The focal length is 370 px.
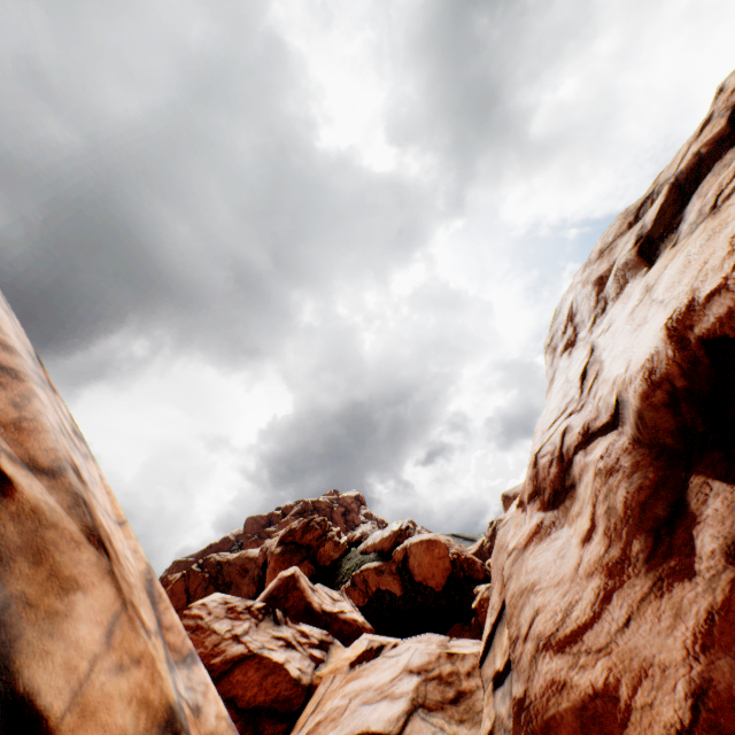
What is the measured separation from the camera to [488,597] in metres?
32.0

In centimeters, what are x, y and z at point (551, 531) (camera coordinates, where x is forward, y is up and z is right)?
(753, -335, 378)

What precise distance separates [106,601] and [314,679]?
1322cm

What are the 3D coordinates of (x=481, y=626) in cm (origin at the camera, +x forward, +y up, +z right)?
(3109, -2191, 967)

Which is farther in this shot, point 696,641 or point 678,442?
point 678,442

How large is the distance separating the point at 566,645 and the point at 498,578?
5274mm

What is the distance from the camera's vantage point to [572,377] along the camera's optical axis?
10.1 m

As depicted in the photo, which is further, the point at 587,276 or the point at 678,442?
the point at 587,276

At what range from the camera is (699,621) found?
12.3 ft

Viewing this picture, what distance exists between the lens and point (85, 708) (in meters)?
2.99

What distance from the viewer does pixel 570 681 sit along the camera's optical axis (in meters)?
4.50

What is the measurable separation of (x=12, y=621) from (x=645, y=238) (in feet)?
43.1

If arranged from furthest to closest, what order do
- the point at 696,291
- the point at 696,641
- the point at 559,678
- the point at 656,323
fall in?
the point at 656,323 → the point at 696,291 → the point at 559,678 → the point at 696,641

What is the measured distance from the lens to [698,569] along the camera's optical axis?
4.06 m

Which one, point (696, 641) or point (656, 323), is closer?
point (696, 641)

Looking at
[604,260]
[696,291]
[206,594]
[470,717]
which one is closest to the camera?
[696,291]

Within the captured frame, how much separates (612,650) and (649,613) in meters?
0.62

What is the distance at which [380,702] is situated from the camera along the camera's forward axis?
9070mm

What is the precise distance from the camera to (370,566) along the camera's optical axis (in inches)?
1652

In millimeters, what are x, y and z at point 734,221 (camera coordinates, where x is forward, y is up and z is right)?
(5207, 2075, 5199)

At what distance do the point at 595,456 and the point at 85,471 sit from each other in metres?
8.24

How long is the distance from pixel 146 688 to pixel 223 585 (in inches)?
2848

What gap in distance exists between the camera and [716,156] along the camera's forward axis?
319 inches
